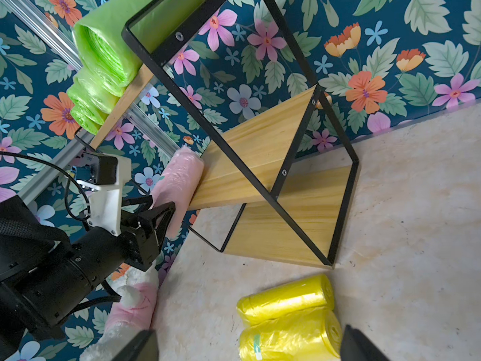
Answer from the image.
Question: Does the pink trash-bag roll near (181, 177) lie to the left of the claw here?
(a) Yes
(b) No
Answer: a

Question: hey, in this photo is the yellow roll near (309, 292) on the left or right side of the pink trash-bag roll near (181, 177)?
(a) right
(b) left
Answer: a

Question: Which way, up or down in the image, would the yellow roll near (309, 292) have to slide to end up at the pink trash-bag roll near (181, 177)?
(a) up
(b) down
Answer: a

